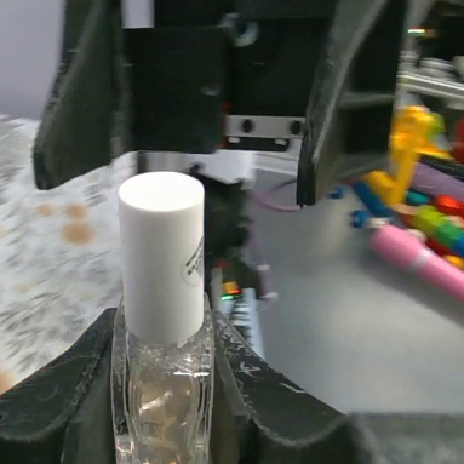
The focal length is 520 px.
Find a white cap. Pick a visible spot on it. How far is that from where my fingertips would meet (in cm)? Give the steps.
Where the fingertips would meet: at (163, 322), depth ≈ 14.9 cm
White cap: at (159, 195), depth ≈ 9.2 cm
Forward = object depth - fingertip depth = 9.2 - 14.9 = -5.7 cm
Right of the fingertips ≈ 0.0 cm
Down from the fingertips ≈ -2.9 cm
Total distance = sqrt(forward^2 + right^2 + down^2) = sqrt((-5.7)^2 + 0.0^2 + (-2.9)^2) = 6.4 cm
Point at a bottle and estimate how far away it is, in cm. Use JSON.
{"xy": [162, 344], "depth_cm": 10.9}
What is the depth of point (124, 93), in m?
0.210
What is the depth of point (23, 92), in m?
0.789
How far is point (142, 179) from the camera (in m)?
0.096
